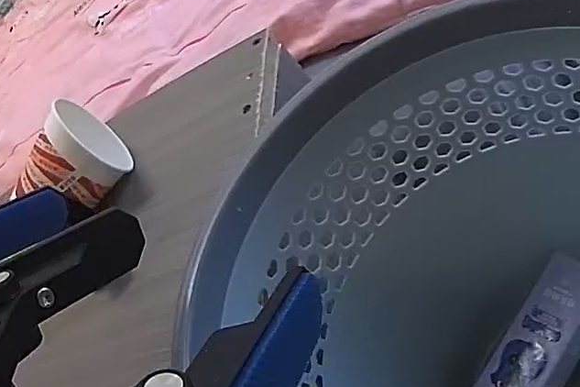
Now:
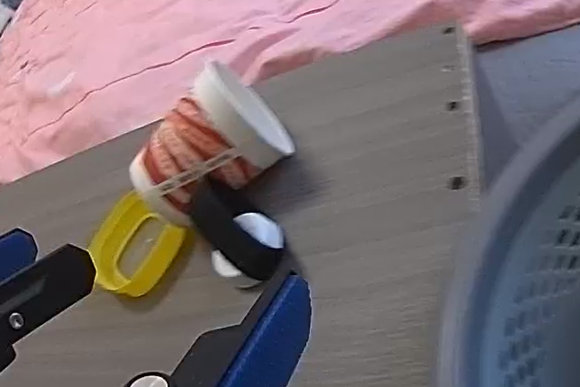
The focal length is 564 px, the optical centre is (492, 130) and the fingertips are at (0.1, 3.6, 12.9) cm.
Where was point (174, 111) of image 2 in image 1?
[33, 147]
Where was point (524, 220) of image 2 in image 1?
[259, 199]
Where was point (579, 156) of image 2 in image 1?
[319, 130]
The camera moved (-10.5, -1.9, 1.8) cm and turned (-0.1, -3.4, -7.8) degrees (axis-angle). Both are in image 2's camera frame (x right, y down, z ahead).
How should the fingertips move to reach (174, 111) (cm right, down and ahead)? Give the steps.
Match in image 1: (33, 147)
Lens distortion: too large to triangulate
Depth by eye ≈ 27.9 cm
Right of the camera ≈ -17.8 cm
Down from the camera ≈ -1.1 cm
Offset = (right, down, depth) − fingertips = (-17.8, -1.1, 27.9) − (0.1, 3.6, 12.9) = (-17.9, -4.7, 15.0) cm
Between the fingers? no
